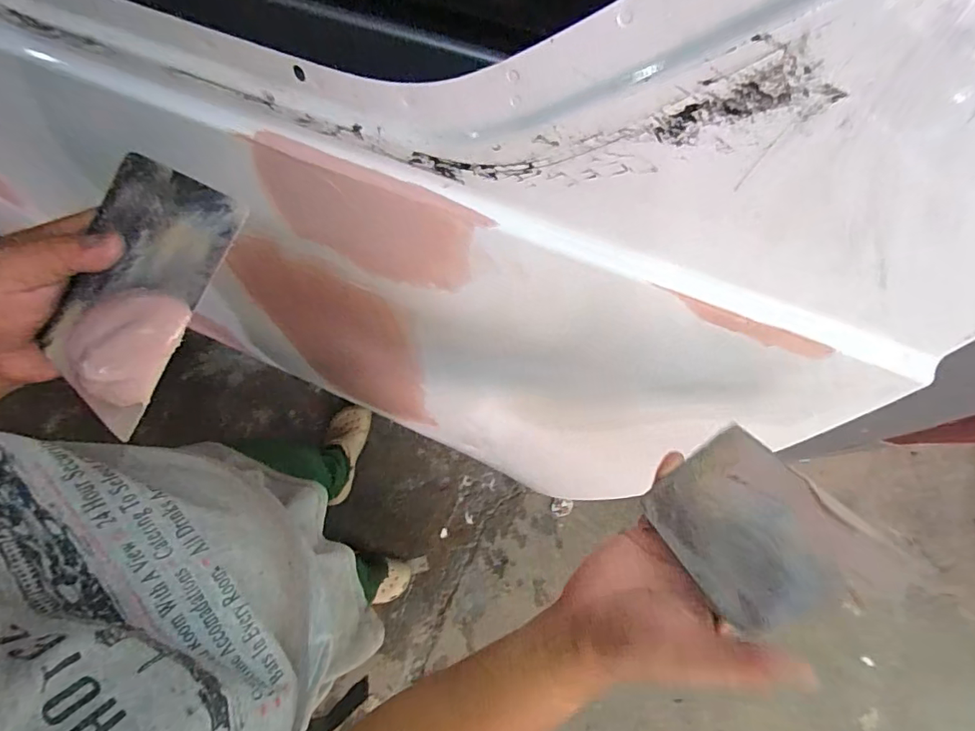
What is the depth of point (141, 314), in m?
0.264
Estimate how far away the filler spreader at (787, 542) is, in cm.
31.5
